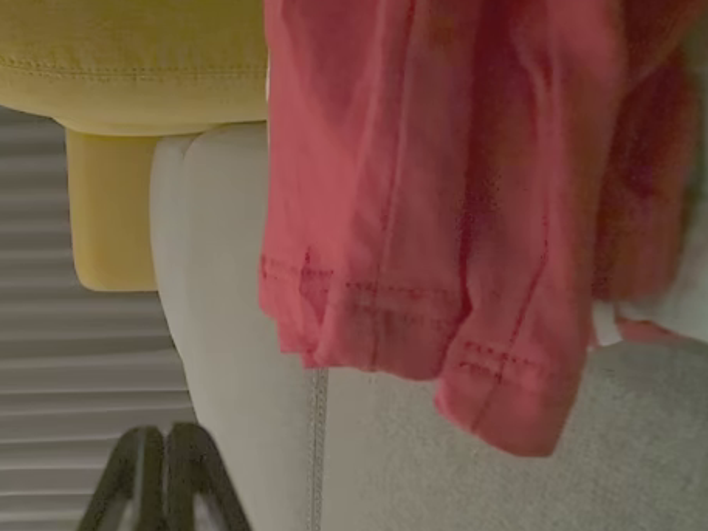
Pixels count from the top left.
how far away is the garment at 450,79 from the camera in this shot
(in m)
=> It's roughly 0.138 m from the lens.
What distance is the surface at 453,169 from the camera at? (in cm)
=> Close to 14.3 cm.
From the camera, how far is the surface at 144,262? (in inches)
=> Depth: 115.8 in.
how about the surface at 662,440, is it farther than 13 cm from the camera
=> yes
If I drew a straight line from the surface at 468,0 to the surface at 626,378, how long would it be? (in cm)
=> They're about 9.5 cm apart.
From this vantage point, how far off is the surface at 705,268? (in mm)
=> About 149 mm from the camera.
